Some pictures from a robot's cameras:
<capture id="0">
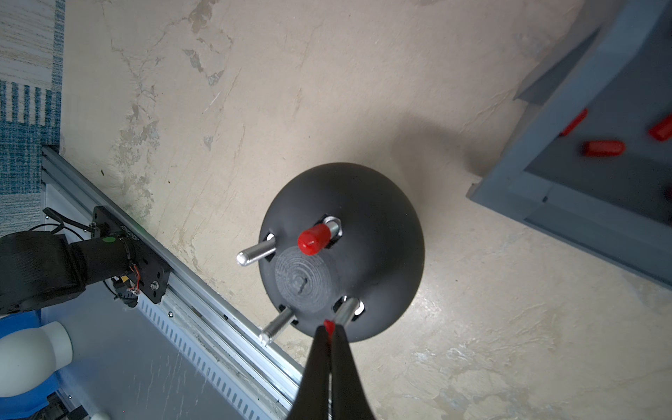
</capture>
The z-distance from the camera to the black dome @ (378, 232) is 12.9 cm.
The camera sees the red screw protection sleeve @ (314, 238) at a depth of 10.6 cm.
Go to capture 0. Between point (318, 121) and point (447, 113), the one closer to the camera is point (447, 113).
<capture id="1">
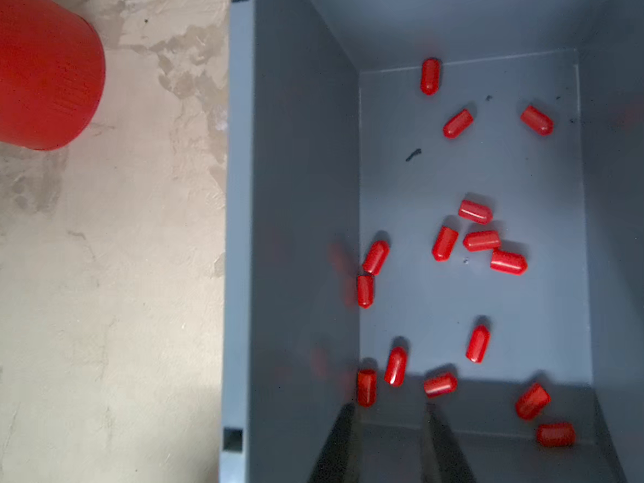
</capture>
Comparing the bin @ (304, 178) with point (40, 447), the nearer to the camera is the bin @ (304, 178).
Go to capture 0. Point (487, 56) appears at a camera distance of 18.1 cm.
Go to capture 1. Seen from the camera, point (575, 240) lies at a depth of 18.5 cm.
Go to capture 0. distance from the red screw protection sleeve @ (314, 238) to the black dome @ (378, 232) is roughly 4.0 cm
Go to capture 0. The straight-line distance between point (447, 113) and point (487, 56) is 4.5 cm.
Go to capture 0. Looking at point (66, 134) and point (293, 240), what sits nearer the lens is point (293, 240).
